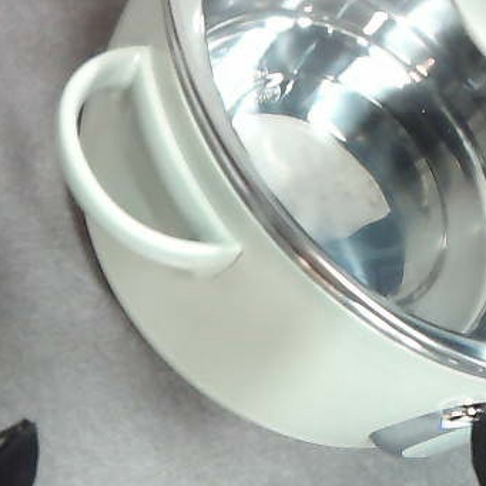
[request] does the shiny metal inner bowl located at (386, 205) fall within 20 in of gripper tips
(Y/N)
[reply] Y.
